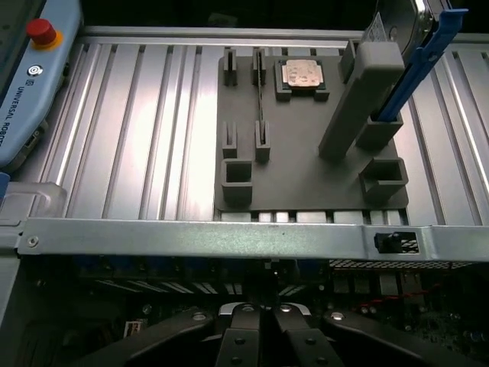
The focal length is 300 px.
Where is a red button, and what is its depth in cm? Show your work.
Location: (41, 32)
Opposite edges: (32, 19), (49, 44)
Apparent size = √((49 - 32)² + (44 - 19)²) = 30 px
Actual size ≈ 3.8 cm
Depth = focal length × actual size / apparent size = 300 × 3.8 / 30 = 38.0 cm
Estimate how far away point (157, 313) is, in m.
0.265
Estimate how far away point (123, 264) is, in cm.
17.0
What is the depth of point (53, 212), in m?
0.181
